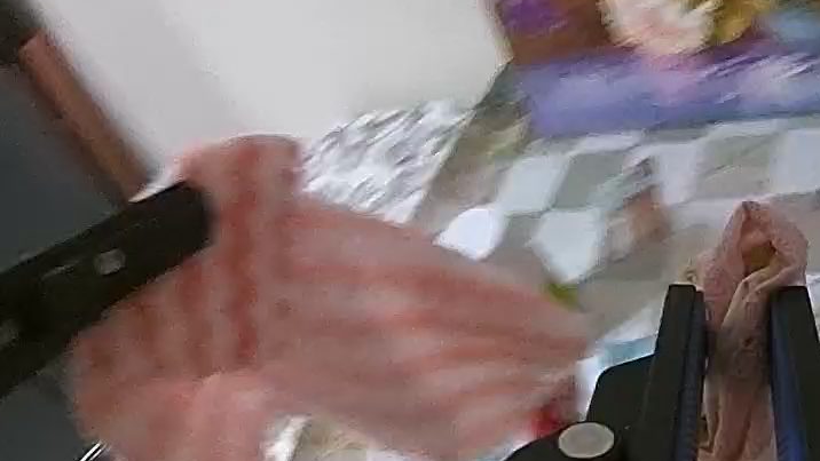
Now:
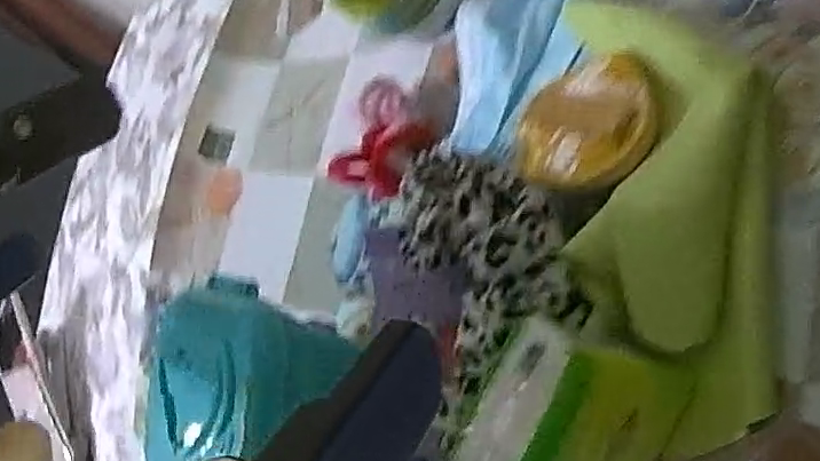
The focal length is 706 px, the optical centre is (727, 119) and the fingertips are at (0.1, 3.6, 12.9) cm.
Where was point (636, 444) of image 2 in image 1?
out of view
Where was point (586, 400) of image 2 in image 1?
out of view
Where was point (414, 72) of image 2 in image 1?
[541, 385]
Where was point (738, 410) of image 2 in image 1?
out of view
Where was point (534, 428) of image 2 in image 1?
out of view
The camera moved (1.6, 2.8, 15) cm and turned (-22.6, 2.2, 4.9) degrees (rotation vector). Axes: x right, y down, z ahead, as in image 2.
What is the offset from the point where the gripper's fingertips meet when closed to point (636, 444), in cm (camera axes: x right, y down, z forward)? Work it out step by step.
Match in image 1: out of view, so can't triangulate
Depth ≈ 18.1 cm
Right of the camera ≈ -2.5 cm
Down from the camera ≈ 9.1 cm
Offset = (right, down, depth) − fingertips = (-2.5, 9.1, 18.1) − (0.1, 3.6, 12.9) = (-2.6, 5.5, 5.2) cm
Would closing now pinch that exact spot? no
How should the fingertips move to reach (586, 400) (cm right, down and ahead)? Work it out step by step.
Match in image 1: out of view, so can't triangulate
Depth ≈ 15.6 cm
Right of the camera ≈ -3.3 cm
Down from the camera ≈ 6.7 cm
Offset = (right, down, depth) − fingertips = (-3.3, 6.7, 15.6) − (0.1, 3.6, 12.9) = (-3.4, 3.1, 2.7) cm
Would closing now pinch that exact spot? no
